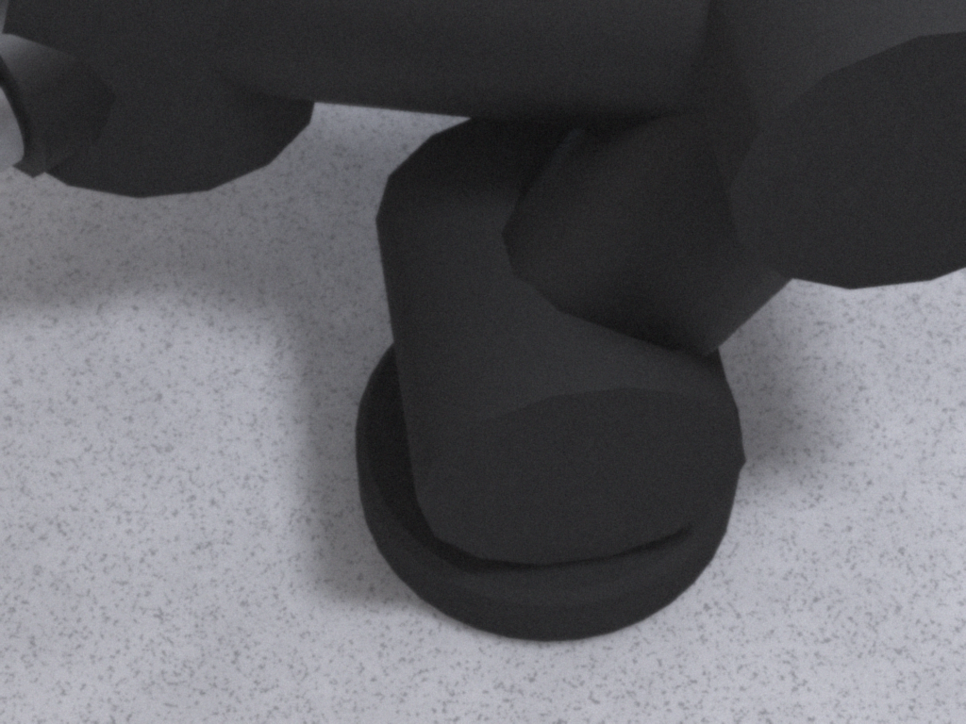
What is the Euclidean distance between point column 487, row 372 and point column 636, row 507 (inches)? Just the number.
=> 3.2
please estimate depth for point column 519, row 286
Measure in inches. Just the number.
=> 24.7
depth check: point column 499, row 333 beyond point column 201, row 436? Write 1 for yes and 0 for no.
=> 0
